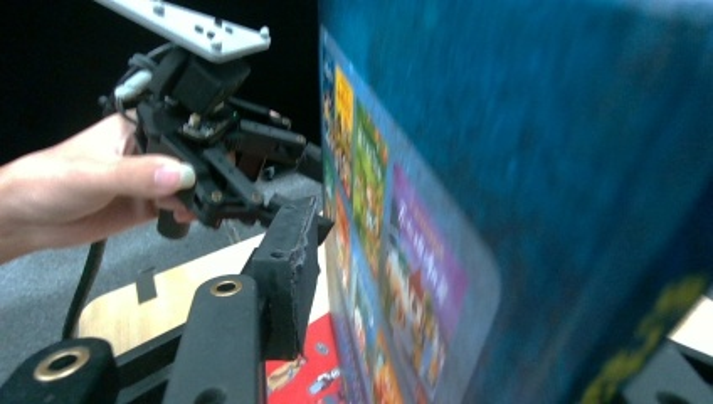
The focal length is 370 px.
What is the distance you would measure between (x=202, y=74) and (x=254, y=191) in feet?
0.228

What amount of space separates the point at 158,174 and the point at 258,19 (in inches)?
46.00

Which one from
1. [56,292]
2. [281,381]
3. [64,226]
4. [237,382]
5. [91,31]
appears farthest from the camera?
[56,292]

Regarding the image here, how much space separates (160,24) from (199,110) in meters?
0.047

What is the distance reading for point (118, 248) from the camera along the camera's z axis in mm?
1351

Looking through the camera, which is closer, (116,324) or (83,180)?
(83,180)

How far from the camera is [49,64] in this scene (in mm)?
983

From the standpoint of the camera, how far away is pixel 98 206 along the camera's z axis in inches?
8.84

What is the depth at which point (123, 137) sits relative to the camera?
221 millimetres

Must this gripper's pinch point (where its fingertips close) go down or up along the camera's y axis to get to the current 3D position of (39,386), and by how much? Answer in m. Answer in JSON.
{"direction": "down", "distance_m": 0.019}

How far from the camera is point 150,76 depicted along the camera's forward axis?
207mm

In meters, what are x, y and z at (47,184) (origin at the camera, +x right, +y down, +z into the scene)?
(-0.179, -0.010, 0.211)

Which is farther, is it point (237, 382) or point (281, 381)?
point (281, 381)

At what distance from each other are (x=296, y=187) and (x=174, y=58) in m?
1.429

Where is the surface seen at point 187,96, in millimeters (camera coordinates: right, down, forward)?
(-95, -60, 207)

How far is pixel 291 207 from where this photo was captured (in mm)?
97

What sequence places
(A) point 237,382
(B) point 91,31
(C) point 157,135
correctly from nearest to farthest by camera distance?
1. (A) point 237,382
2. (C) point 157,135
3. (B) point 91,31

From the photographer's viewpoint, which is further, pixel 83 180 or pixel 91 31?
pixel 91 31

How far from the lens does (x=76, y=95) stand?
1.049 metres

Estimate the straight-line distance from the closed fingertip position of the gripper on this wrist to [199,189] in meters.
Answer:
0.130

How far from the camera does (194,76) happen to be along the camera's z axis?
200 mm

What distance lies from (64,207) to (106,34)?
1050 mm

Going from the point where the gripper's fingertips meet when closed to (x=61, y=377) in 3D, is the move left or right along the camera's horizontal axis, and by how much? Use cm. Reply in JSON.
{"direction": "left", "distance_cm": 5.0}

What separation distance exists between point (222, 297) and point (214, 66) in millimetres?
178

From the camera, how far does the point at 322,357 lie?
32.0cm

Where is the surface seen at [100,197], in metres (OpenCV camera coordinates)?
(-0.151, -0.002, 0.215)

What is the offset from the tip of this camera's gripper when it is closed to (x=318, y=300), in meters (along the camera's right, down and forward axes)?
(-0.050, 0.104, 0.298)
